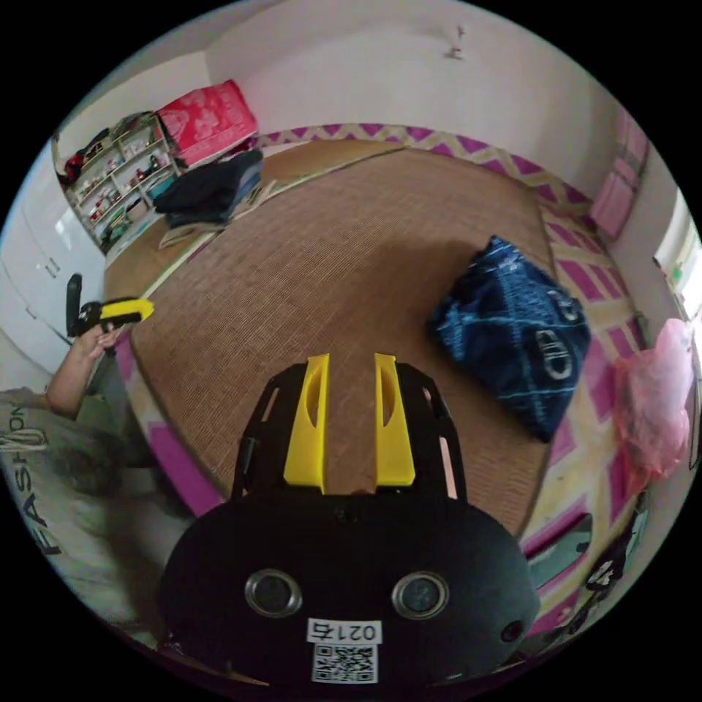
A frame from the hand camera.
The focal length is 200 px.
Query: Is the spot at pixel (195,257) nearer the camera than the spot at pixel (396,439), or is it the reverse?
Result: The spot at pixel (396,439)
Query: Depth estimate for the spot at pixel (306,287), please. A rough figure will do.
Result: 335 millimeters
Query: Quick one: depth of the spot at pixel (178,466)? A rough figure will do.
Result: 216 millimeters
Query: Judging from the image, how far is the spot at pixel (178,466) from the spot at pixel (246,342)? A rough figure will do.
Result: 219 millimeters
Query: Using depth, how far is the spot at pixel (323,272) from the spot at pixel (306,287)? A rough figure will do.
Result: 44 millimeters
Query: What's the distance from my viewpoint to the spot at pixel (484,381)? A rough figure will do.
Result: 229 millimeters
